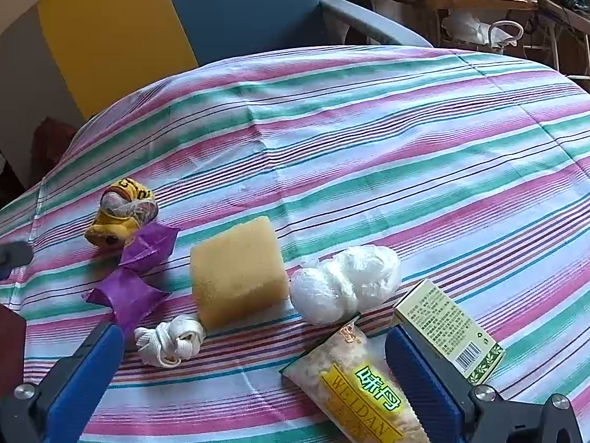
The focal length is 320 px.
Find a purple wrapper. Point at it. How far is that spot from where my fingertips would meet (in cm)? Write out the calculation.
Where the fingertips would meet: pixel (256, 318), depth ≈ 12.9 cm
Purple wrapper: pixel (152, 243), depth ≈ 24.5 cm
Ahead = object depth - fingertip depth = 24.5 - 12.9 = 11.6 cm
Right of the fingertips ≈ -8.3 cm
Down from the fingertips ≈ -2.6 cm
Distance = sqrt(ahead^2 + right^2 + down^2) = sqrt(11.6^2 + (-8.3)^2 + (-2.6)^2) = 14.5 cm
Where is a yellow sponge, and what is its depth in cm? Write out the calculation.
Pixel: (237, 269)
Edge pixels: (192, 290), (280, 254)
Size in the image = sqrt((280 - 192)^2 + (290 - 254)^2) = 95 px
Actual size ≈ 6.5 cm
Depth = focal length * actual size / size in the image = 320 * 6.5 / 95 = 21.9 cm
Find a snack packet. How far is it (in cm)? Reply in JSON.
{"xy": [351, 385], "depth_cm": 14.8}
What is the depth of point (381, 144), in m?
0.286
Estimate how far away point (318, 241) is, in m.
0.244
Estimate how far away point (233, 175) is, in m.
0.317
